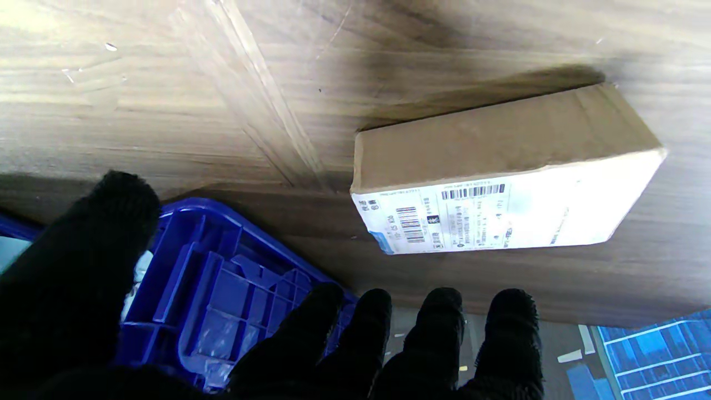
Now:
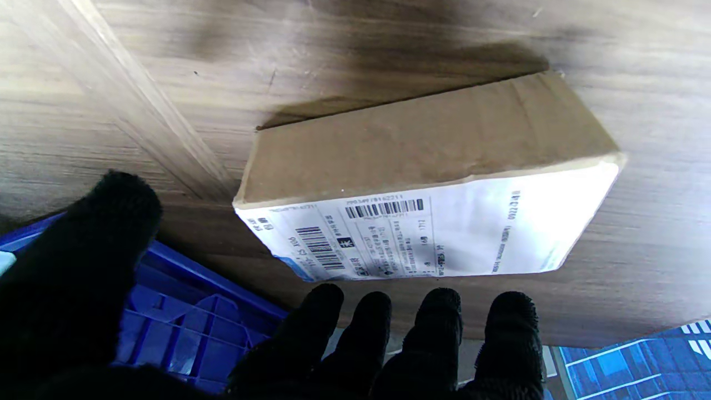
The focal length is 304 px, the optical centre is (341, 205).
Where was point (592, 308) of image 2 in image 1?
[632, 286]
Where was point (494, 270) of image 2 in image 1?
[552, 242]
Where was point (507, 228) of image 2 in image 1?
[568, 206]
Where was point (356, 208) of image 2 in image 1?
[450, 191]
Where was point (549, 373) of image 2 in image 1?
[586, 350]
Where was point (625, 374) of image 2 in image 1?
[663, 353]
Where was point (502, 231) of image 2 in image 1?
[564, 209]
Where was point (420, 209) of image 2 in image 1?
[501, 191]
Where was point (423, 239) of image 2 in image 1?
[498, 216]
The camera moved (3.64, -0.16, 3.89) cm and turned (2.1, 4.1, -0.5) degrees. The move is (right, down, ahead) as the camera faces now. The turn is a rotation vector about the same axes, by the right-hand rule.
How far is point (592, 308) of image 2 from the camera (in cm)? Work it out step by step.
In image 1: (632, 286)
Lens distortion: small
Without the rotation = (632, 286) rotated by (-2.1, -4.1, 0.5) degrees = (595, 295)
Parallax in y = 295 - 308 = -13 px
Pixels from centre = 295 - 205 = 90 px
Depth = (focal length · move down - pixels from centre · move ahead) / parallax = (304 · (-0.16) - 90 · 3.89) / (-13) = (-48.64 - 350.1) / (-13) = -398.74 / (-13) = 30.7 cm
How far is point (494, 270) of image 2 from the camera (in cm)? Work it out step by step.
In image 1: (552, 242)
Lens distortion: small
Without the rotation = (552, 242) rotated by (-2.1, -4.1, 0.5) degrees = (522, 253)
Parallax in x = 522 - 494 = 28 px
Pixels from centre = 522 - 341 = 181 px
Depth = (focal length · move right - pixels from centre · move ahead) / parallax = (304 · 3.64 - 181 · 3.89) / 28 = (1106.56 - 704.09) / 28 = 402.47 / 28 = 14.4 cm
